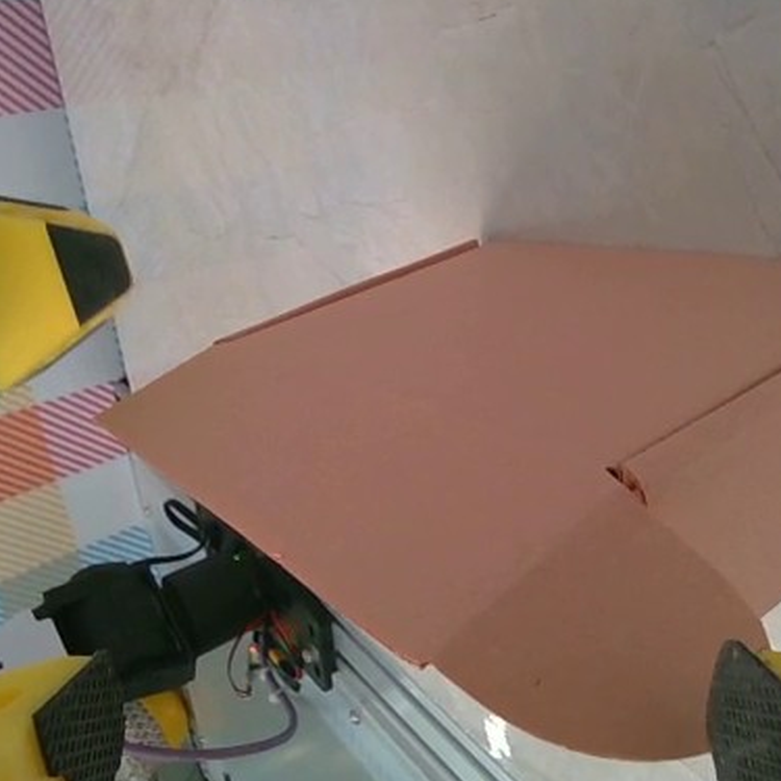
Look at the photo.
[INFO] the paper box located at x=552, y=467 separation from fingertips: 50 millimeters
